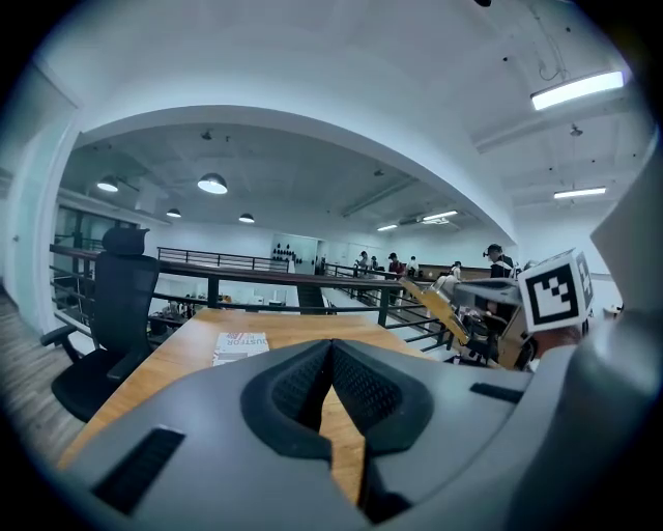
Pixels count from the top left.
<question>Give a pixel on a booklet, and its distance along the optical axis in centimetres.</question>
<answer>238,346, 44.4 centimeters</answer>
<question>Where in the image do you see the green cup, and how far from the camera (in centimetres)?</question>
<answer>I don't see the green cup anywhere in the frame.</answer>
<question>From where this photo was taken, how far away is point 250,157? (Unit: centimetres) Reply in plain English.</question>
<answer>In camera coordinates, point 250,157 has a depth of 339.3 centimeters.</answer>
